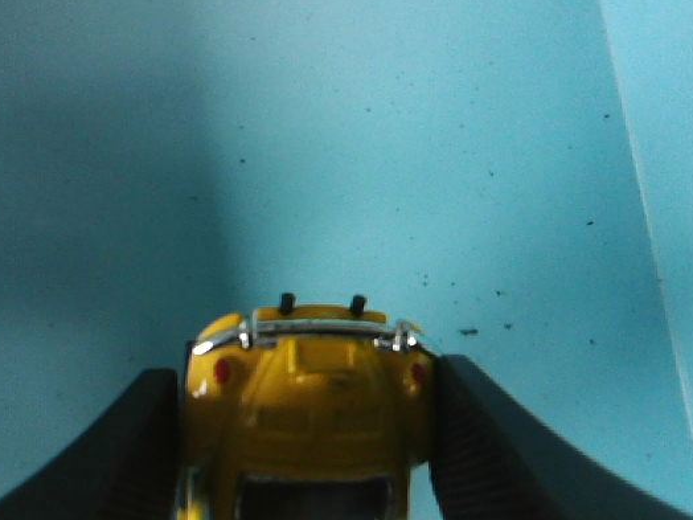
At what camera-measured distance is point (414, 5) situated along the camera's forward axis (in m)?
0.193

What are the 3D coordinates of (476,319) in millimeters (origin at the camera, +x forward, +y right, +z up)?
(193, 38, -17)

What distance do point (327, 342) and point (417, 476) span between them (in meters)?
0.107

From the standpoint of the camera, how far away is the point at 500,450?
0.281ft

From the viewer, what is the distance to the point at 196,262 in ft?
0.630

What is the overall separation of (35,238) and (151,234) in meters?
0.035

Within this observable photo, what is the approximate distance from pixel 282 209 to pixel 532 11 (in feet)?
0.310

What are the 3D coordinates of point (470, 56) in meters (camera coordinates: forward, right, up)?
(0.193, 0.037, 0.060)

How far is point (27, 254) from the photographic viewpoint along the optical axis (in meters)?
0.191

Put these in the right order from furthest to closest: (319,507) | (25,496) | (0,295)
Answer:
(0,295)
(319,507)
(25,496)

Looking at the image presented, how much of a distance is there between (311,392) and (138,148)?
0.123 meters

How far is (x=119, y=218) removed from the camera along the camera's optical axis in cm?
19.2

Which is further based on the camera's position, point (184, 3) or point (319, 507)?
point (184, 3)

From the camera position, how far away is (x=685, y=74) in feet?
0.540

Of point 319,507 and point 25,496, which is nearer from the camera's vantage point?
point 25,496

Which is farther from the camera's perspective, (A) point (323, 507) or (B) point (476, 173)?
(B) point (476, 173)

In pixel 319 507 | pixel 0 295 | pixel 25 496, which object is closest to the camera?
pixel 25 496

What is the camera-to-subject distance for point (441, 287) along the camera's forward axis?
19.3cm

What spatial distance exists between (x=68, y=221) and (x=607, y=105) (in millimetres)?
163

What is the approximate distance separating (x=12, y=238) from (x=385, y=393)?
14.1 centimetres

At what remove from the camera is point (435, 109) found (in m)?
0.193

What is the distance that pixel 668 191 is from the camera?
0.182 m

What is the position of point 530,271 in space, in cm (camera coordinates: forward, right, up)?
(19.3, 5.4, -0.3)
